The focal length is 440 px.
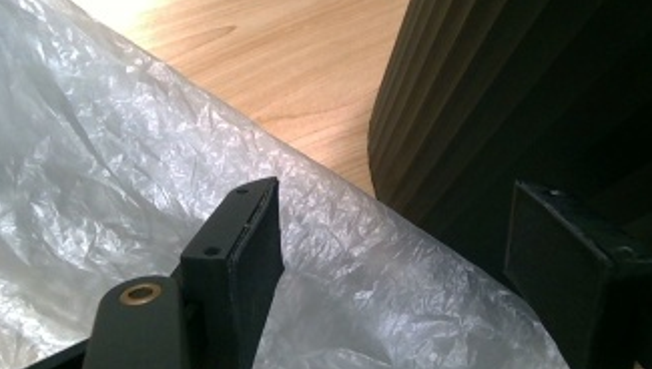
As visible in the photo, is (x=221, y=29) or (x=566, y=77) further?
(x=221, y=29)

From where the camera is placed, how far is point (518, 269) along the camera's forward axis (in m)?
0.09

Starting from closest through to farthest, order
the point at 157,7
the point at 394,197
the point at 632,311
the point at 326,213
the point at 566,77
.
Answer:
the point at 632,311 < the point at 566,77 < the point at 326,213 < the point at 394,197 < the point at 157,7

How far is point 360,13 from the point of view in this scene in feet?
0.85

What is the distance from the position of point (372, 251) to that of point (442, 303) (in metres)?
0.03

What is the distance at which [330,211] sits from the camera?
144 millimetres

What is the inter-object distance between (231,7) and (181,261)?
0.20 m

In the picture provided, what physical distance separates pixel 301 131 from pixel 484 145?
0.12 metres

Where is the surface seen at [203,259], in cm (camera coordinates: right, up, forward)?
(-1.9, -1.2, 7.1)

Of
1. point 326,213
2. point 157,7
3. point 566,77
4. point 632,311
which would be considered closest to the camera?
point 632,311

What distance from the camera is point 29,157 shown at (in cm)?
15.3

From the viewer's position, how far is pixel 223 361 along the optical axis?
7.5cm

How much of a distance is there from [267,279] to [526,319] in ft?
0.28

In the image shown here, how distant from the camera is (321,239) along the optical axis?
0.466 feet

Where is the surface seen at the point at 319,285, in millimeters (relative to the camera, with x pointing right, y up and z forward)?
(-2, -32, 139)

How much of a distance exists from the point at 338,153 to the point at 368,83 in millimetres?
50

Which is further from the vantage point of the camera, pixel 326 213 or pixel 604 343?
pixel 326 213

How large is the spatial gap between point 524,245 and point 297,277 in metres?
0.07

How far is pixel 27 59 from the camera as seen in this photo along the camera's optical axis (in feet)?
0.54

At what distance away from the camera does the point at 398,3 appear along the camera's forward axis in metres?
0.27

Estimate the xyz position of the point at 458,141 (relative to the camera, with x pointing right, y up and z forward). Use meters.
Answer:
(0.041, 0.013, 0.131)

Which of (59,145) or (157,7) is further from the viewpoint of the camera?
(157,7)

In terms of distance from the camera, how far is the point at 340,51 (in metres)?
0.24
